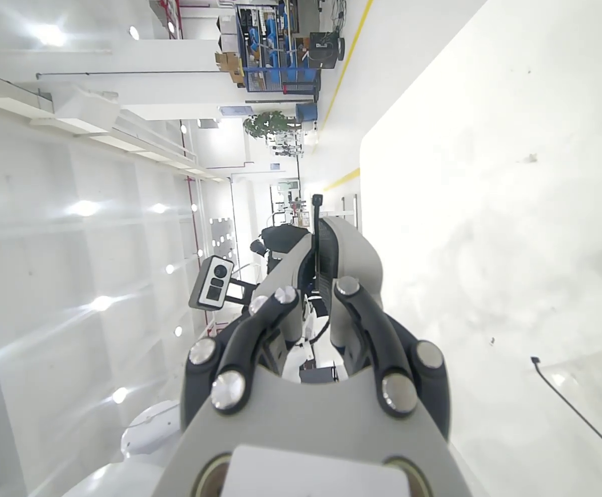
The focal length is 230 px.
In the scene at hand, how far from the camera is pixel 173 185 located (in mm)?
6734

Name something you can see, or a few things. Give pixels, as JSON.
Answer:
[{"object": "thin black zip tie", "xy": [317, 226]}, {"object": "loose ties", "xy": [573, 408]}]

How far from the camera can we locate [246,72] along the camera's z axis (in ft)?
13.159

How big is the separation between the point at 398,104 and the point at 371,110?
2.175 metres

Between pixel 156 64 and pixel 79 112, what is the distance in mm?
1628

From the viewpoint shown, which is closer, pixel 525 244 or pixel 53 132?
pixel 525 244

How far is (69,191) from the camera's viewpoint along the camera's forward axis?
14.221ft

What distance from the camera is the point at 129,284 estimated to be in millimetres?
5138

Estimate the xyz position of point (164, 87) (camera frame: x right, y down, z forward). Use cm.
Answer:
(-266.4, -318.1, 437.8)

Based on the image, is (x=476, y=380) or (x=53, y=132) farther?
(x=53, y=132)

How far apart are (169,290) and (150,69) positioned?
192.45 inches

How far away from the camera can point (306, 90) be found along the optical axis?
4.433 metres

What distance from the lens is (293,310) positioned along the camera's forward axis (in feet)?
0.281

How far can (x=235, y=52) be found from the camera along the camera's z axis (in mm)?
3867

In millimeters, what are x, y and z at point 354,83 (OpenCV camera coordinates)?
(663, -2043, 2573)

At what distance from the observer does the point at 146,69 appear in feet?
13.992

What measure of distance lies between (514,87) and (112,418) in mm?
6470

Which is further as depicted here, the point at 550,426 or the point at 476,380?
the point at 476,380
